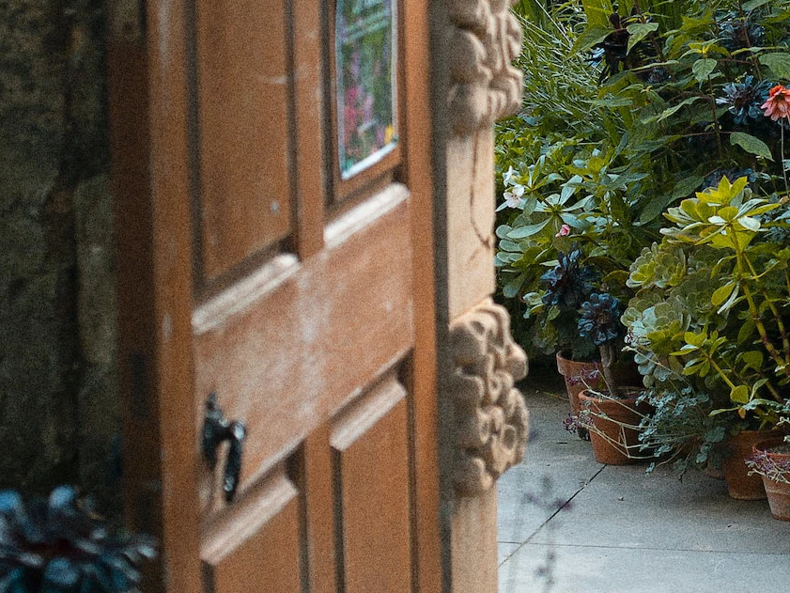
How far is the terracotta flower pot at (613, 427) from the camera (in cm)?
653.9
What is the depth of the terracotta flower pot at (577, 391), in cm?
666.4
